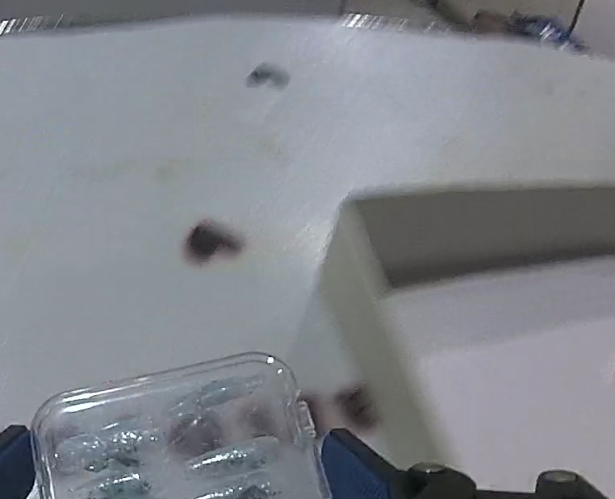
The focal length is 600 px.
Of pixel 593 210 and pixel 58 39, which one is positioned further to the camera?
pixel 58 39

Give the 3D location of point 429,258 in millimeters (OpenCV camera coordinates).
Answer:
(61, 4, 296)

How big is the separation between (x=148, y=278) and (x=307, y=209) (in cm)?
9.7

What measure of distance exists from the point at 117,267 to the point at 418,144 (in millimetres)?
218

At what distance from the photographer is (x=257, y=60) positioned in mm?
425

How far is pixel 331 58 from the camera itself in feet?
1.476

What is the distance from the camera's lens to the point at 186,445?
0.139 m

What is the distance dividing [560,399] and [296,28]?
349mm

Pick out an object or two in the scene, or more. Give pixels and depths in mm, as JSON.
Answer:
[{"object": "white box", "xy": [359, 292], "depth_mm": 239}]

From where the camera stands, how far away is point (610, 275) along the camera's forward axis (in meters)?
0.343

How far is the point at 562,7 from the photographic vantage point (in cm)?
185.5

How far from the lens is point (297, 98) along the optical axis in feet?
1.308

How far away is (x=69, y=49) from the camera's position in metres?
0.394

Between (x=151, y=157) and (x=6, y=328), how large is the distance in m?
0.134

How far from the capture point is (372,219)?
26.4 centimetres

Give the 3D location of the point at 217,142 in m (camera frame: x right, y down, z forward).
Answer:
(-0.051, -0.063, 0.346)

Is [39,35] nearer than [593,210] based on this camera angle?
No

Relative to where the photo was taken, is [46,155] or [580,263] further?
[580,263]
